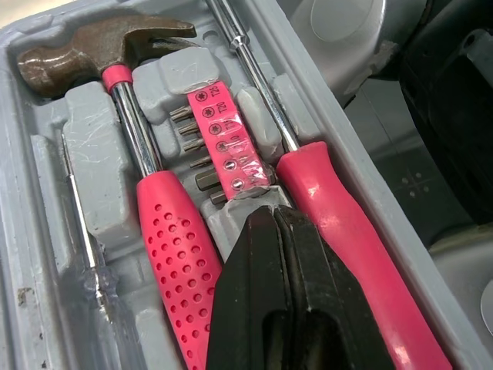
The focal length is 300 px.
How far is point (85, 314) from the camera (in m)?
0.10
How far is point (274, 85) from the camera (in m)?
0.12
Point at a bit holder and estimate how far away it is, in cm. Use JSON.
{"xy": [223, 139], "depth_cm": 10.9}
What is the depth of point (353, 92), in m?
0.27
